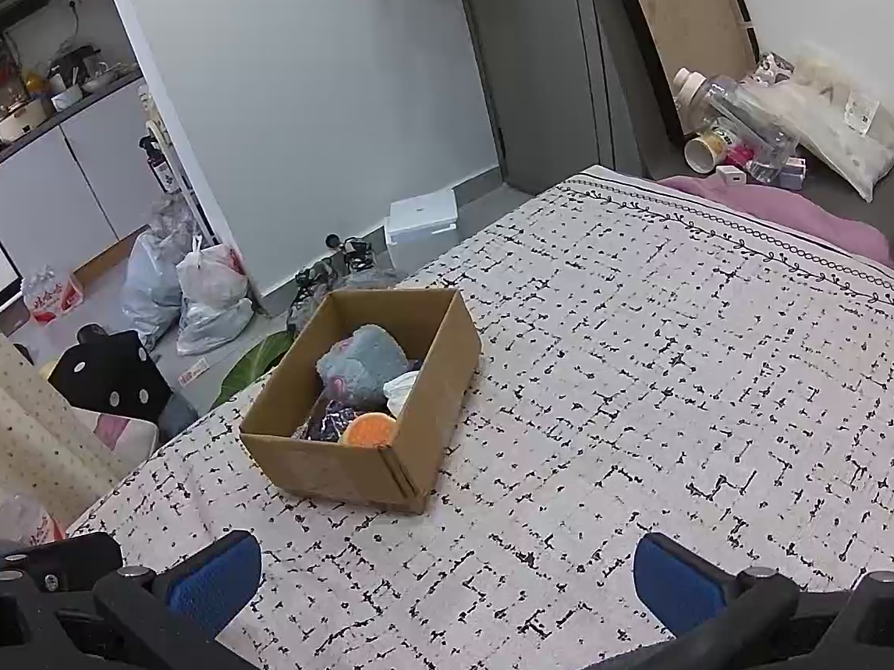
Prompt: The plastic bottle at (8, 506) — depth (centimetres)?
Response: That's 40.1 cm.

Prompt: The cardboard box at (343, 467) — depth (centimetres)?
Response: That's 46.5 cm.

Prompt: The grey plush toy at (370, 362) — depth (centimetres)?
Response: That's 54.8 cm.

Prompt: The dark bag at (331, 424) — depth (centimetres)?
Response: That's 53.6 cm.

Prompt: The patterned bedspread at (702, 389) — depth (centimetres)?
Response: That's 50.9 cm.

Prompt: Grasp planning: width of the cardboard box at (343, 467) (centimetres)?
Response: About 18.2 cm, judging by the image.

